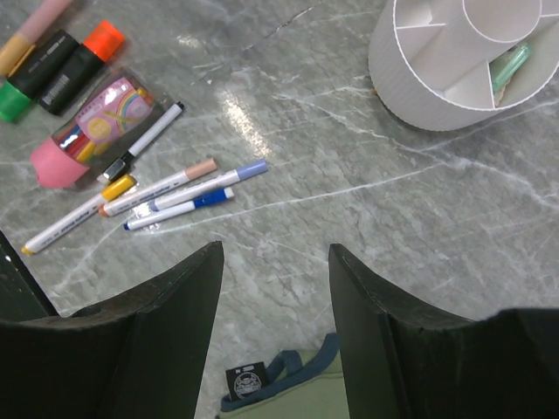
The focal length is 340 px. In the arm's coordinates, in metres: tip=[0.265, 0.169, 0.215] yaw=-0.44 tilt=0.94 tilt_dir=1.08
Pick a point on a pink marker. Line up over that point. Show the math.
Pink marker: at (20, 45)
Spot straight below the gripper: (269, 237)
Offset right in the picture ≈ -0.240 m
Offset up in the picture ≈ 0.184 m
Picture right, in the arm's axes = (cos(yaw), sin(yaw)) = (cos(-0.44), sin(-0.44)) = (0.905, -0.426)
Picture up, in the arm's axes = (-sin(yaw), cos(yaw)) = (0.426, 0.905)
Move = offset right * picture right + offset up * picture up = -0.240 * (0.905, -0.426) + 0.184 * (0.426, 0.905) = (-0.139, 0.269) m
Goal = tip + move = (0.265, 0.169) + (-0.139, 0.269) = (0.126, 0.438) m
Distance to move = sqrt((-0.139)^2 + 0.269^2) = 0.303 m
Lined up to begin with (within 0.02 m)? 0.303 >= 0.02, so no
